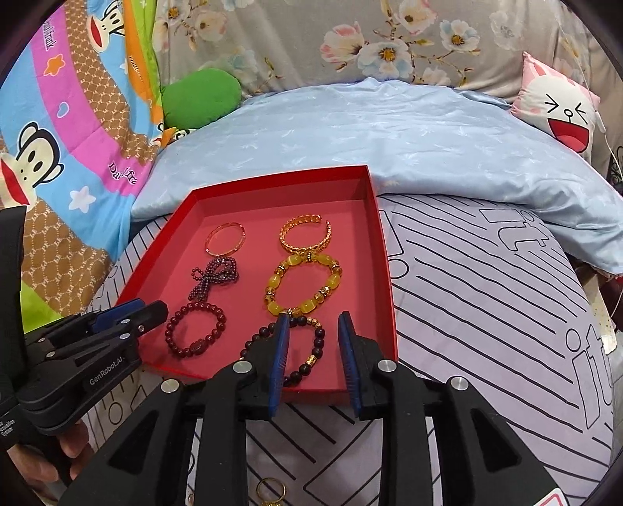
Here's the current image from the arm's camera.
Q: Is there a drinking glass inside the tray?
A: No, there is not.
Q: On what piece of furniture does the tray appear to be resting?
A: A bed.
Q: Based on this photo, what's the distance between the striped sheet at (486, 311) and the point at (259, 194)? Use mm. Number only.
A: 286
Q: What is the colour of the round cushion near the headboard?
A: The round cushion is green.
